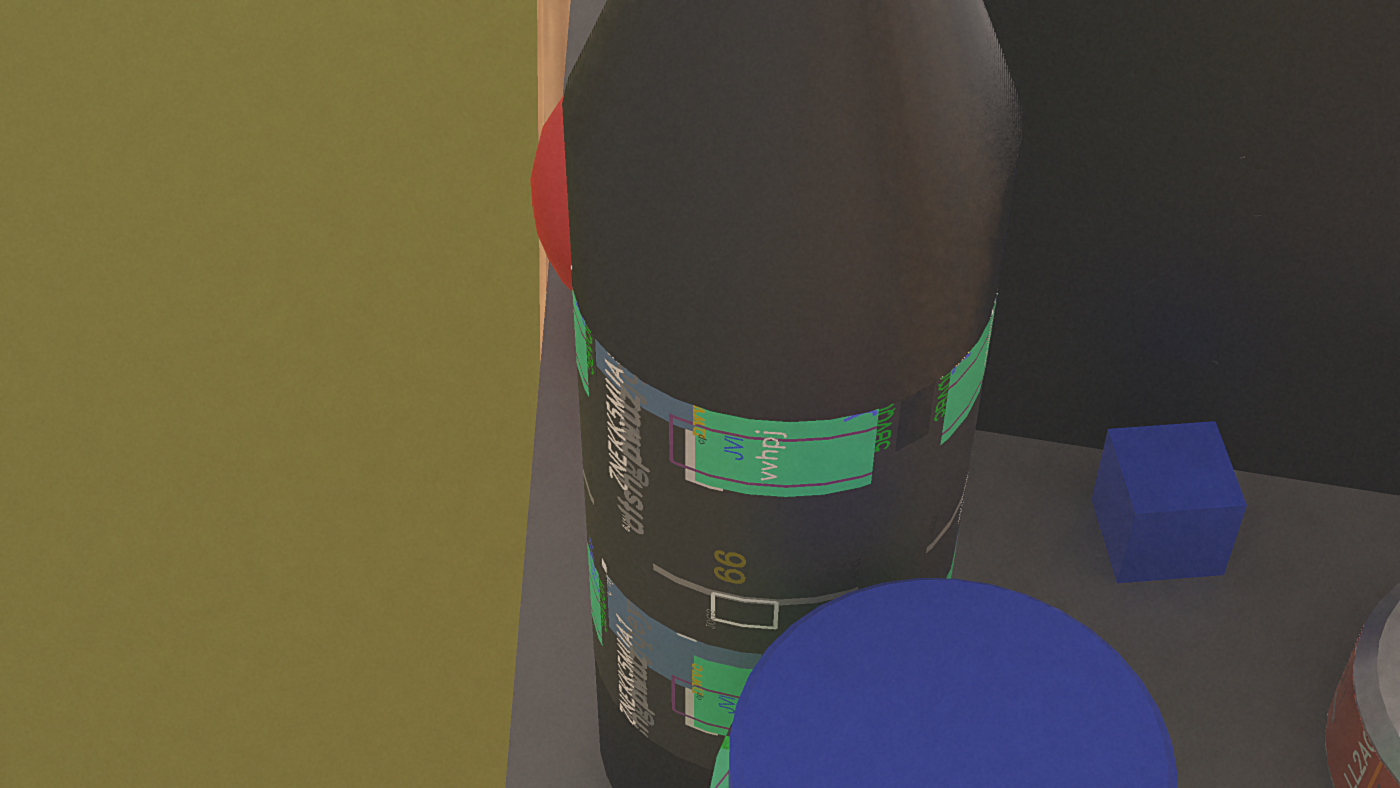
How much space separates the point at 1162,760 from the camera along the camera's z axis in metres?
0.328

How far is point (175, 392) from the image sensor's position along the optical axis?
159.2 centimetres

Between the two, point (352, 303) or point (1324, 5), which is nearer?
point (1324, 5)

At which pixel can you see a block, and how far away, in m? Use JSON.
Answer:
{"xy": [1167, 502], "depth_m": 0.472}

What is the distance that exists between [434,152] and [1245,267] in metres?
1.396

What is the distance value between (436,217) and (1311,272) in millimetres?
1336

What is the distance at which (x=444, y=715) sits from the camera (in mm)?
1382

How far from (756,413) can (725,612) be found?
56mm

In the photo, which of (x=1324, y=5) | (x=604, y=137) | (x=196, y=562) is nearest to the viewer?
(x=604, y=137)

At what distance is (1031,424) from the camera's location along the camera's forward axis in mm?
519

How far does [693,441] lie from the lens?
1.094 ft

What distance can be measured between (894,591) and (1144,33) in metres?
0.148

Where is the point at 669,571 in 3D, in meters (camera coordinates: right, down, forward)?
(-0.006, 0.033, 0.364)

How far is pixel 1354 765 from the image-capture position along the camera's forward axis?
433 millimetres

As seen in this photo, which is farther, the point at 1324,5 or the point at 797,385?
the point at 1324,5

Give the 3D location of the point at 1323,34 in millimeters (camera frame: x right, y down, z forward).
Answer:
(132, -76, 415)

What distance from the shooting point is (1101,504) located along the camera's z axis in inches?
19.65

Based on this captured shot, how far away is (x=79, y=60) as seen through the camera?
188.7cm
